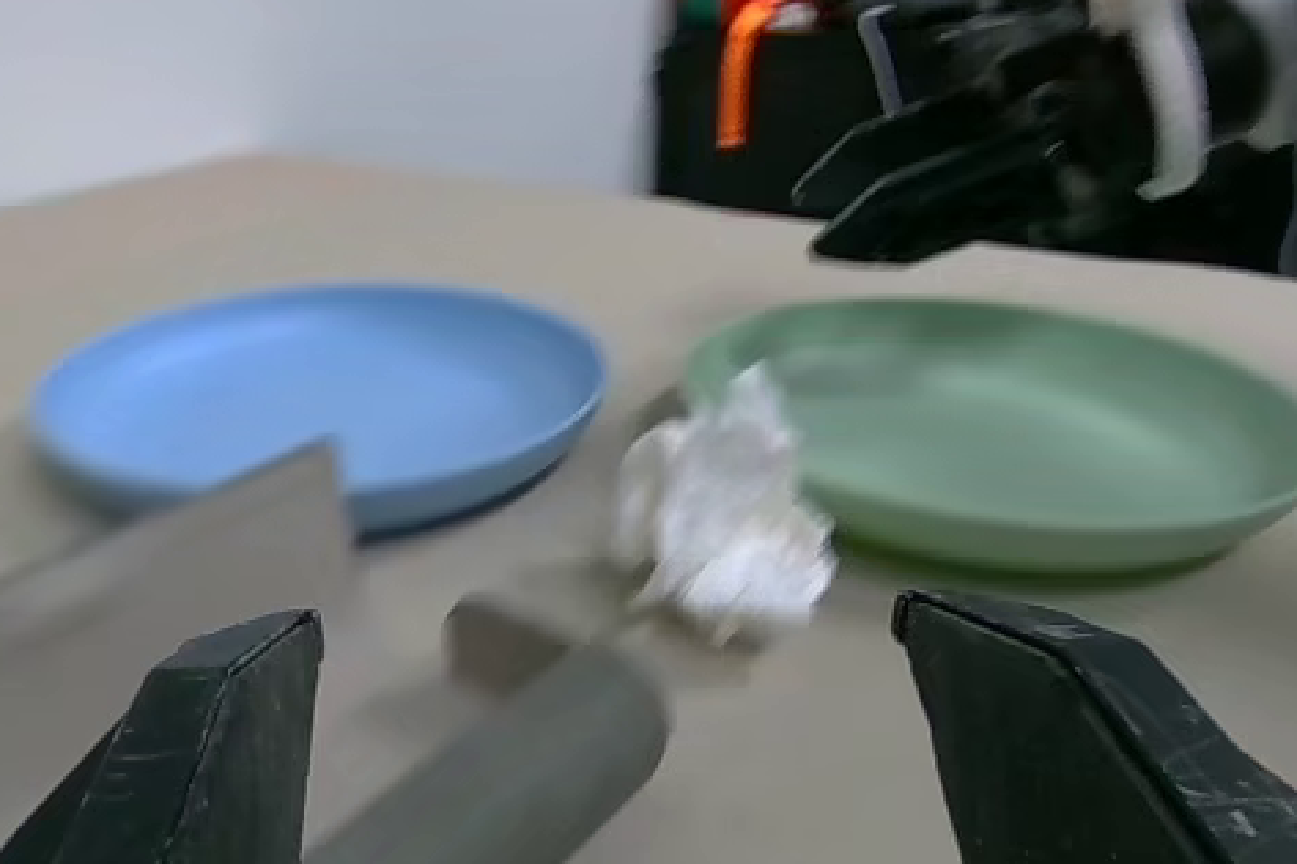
is the white tissue left or right of the mint green plate seen at (x=980, y=432) in this picture?
Answer:
left
Is the white tissue broader than 0.09 metres?
Answer:
no
